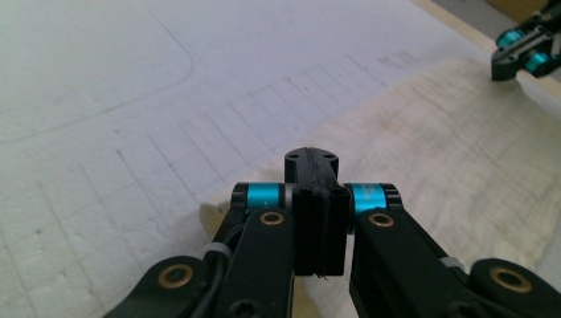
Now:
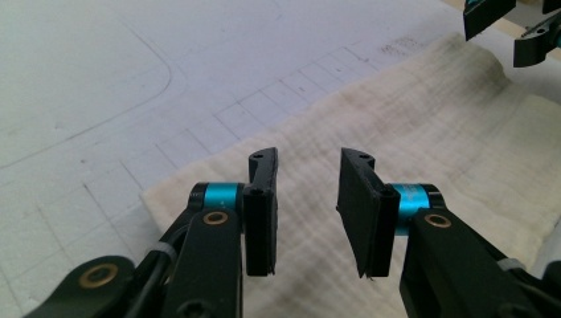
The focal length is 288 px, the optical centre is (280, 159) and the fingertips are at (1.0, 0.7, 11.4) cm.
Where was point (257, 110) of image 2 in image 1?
[266, 103]
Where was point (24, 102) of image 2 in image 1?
[67, 76]
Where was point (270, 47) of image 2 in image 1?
[281, 48]
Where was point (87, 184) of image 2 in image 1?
[120, 151]
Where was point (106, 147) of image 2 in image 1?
[136, 122]
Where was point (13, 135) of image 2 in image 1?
[58, 104]
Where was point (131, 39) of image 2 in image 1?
[159, 29]
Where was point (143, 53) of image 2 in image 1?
[169, 43]
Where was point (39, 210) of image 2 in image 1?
[80, 167]
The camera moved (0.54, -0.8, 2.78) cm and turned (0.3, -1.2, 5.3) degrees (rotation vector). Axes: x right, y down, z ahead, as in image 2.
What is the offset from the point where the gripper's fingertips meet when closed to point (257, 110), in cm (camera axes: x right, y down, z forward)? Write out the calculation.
Match in image 1: (266, 103)
Lens distortion: small
With the camera's turn undone = (266, 103) rotated by (-0.3, 1.2, -5.3) degrees = (267, 106)
Disparity in x = 267 - 257 = 10 px
Pixels from centre = 267 - 280 = -13 px
Depth = (focal length · move right - pixels from centre · move ahead) / disparity = (288 · 0.54 - (-13) · 2.78) / 10 = (155.52 - (-36.14)) / 10 = 191.66 / 10 = 19.2 cm
Right of the camera = (x - centre x) · depth / focal length = (257 - 280) · 19.2 / 288 = -1.5 cm
Down from the camera = (y - centre y) · depth / focal length = (110 - 159) · 19.2 / 288 = -3.3 cm
Offset = (right, down, depth) - fingertips = (-1.5, -3.3, 19.2) - (1.0, 0.7, 11.4) = (-2.5, -4.0, 7.8) cm
Between the fingers? no
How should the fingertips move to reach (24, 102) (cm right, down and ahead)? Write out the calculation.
Match in image 1: (67, 76)
Lens distortion: small
With the camera's turn undone = (67, 76) rotated by (-0.3, 1.2, -5.3) degrees = (70, 98)
Disparity in x = 70 - 24 = 46 px
Pixels from centre = 70 - 280 = -210 px
Depth = (focal length · move right - pixels from centre · move ahead) / disparity = (288 · 0.54 - (-210) · 2.78) / 46 = (155.52 - (-583.8)) / 46 = 739.32 / 46 = 16.1 cm
Right of the camera ≈ -14.5 cm
Down from the camera ≈ -3.2 cm
Offset = (right, down, depth) - fingertips = (-14.5, -3.2, 16.1) - (1.0, 0.7, 11.4) = (-15.5, -3.9, 4.7) cm
Between the fingers? no
